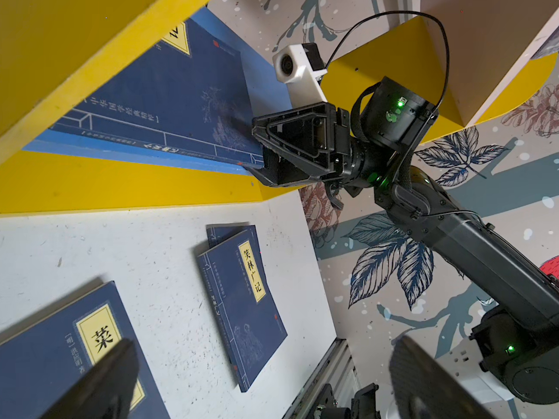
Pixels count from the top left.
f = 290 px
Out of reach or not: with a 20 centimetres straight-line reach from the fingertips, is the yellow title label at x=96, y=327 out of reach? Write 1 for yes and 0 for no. 1
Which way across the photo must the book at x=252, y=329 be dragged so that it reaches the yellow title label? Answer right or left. Left.
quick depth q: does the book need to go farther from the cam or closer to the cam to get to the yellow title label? Closer.
